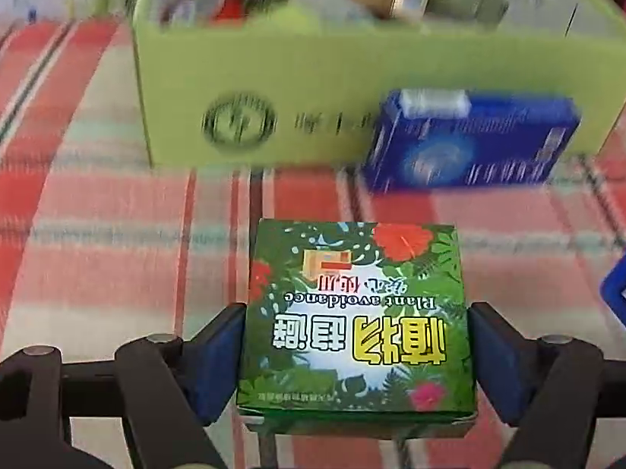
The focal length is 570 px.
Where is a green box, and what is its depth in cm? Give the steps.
Position in the image: (356, 319)
Opposite edges: (245, 325), (468, 333)
Apparent span = √((468 − 245)² + (333 − 325)²) = 223 px
Physical span ≈ 5.6 cm
Depth = focal length × physical span / apparent span = 570 × 5.6 / 223 = 14.3 cm
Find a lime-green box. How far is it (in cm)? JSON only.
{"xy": [225, 92], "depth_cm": 25.5}
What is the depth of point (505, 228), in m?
0.295
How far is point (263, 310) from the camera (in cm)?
13.8
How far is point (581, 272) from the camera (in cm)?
27.9
